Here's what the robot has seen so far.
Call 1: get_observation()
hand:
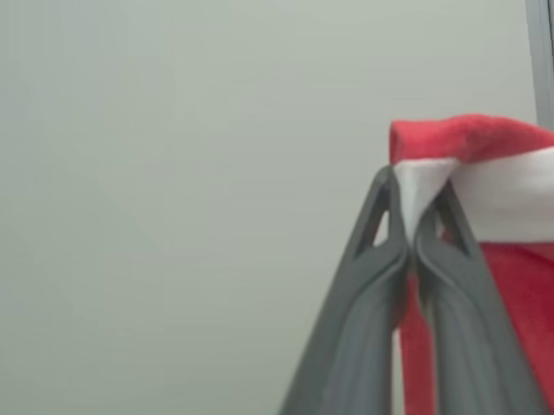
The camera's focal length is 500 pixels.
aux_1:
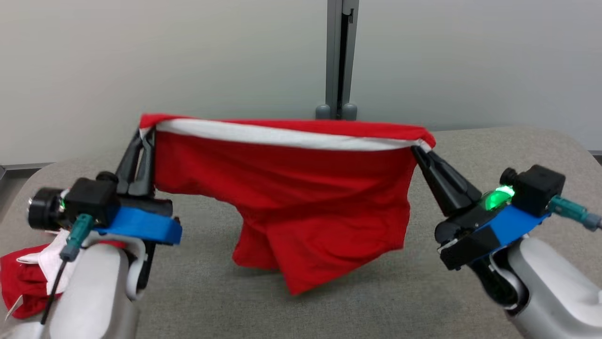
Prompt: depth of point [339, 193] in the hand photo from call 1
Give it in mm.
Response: Roughly 655 millimeters.

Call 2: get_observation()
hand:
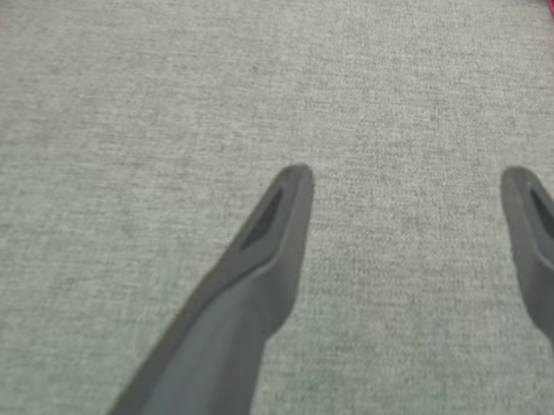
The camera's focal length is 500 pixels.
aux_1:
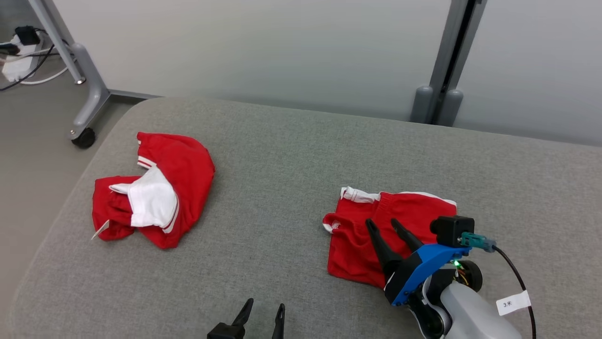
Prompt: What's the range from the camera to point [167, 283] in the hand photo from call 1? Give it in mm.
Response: Roughly 718 millimeters.

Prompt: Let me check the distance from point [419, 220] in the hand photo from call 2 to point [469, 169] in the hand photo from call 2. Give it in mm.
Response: Roughly 25 millimeters.

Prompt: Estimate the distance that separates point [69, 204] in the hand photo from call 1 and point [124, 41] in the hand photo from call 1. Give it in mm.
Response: Roughly 216 millimeters.

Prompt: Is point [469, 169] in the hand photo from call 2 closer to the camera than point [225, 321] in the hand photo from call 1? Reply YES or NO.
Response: YES.

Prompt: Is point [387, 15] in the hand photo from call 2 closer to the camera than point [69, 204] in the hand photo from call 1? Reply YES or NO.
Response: YES.

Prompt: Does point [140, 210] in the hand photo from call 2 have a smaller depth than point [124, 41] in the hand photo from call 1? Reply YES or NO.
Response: YES.

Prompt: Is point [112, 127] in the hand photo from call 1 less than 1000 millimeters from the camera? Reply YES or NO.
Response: YES.

